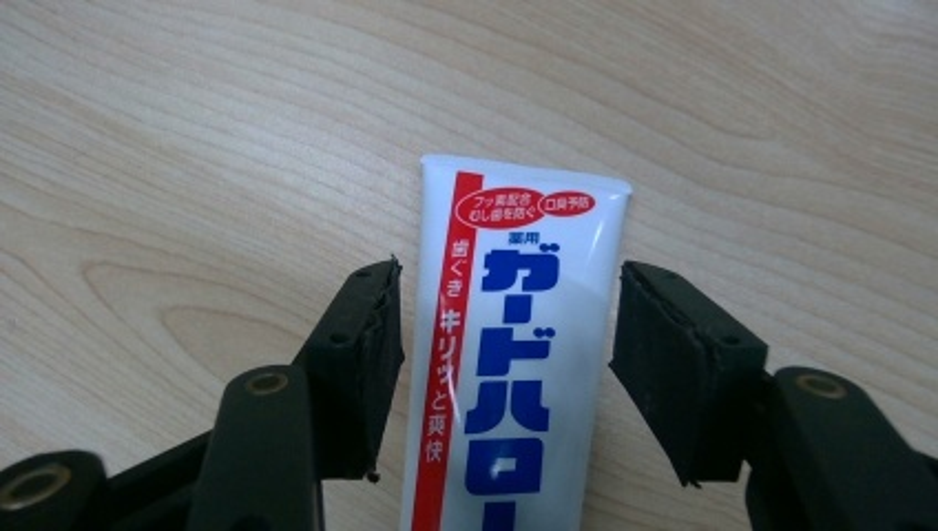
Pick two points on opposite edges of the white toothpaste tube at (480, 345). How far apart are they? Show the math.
True size: about 4.9 cm
Edges: (414, 342), (602, 353)
Size in pixels = sqrt((602 - 414)^2 + (353 - 342)^2) = 188 px
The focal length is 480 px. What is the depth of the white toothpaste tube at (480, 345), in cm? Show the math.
Depth = focal length * true size / size in pixels = 480 * 4.9 / 188 = 12.5 cm
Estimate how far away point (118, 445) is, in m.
0.141
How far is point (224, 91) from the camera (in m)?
0.153
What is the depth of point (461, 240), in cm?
12.8
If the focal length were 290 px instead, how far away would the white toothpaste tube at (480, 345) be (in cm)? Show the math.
Depth = focal length * true size / size in pixels = 290 * 4.9 / 188 = 7.6 cm
